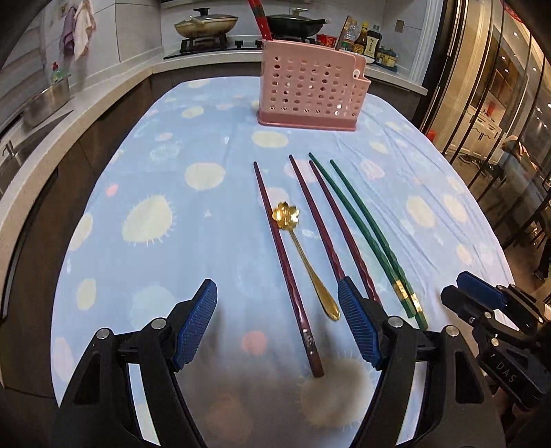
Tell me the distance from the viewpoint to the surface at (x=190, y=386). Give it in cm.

11.0 cm, roughly.

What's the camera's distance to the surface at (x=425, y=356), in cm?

6.0 cm or so.

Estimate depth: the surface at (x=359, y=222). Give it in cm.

Roughly 21.3 cm.

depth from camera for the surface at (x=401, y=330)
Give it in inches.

That's 2.7 in.

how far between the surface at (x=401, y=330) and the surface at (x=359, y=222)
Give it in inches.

They're about 6.2 in apart.

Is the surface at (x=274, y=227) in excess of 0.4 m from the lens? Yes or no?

no

